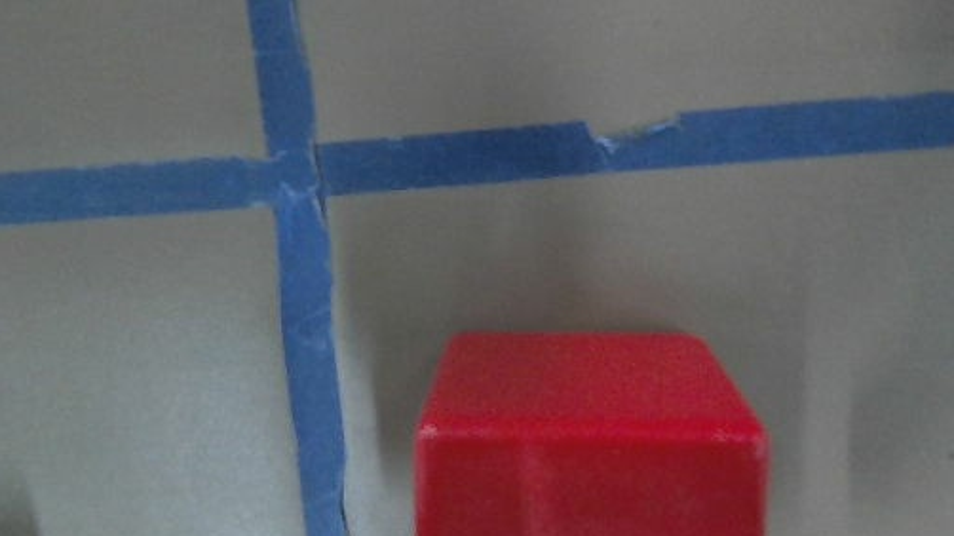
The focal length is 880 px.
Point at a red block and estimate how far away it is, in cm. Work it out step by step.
Location: (590, 466)
Endpoints: (417, 530), (763, 530)
Apparent size = 763 - 417 = 346 px
True size ≈ 4.8 cm
Depth = focal length * true size / apparent size = 880 * 4.8 / 346 = 12.2 cm
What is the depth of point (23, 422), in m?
0.176
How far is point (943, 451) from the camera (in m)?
0.169
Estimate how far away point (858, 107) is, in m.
0.157
